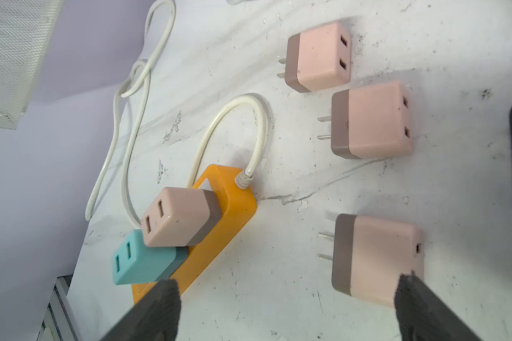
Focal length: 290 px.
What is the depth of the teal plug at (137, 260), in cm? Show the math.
Physical size ~ 4.8 cm
Edge pixels: (115, 252), (172, 273)
Size in pixels = sqrt((172 - 115)**2 + (273 - 252)**2) = 61 px
Depth = focal length * physical size / size in pixels = 290 * 4.8 / 61 = 22.8 cm
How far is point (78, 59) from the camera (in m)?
0.476
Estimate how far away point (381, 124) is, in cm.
17.0
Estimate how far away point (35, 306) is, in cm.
48.4
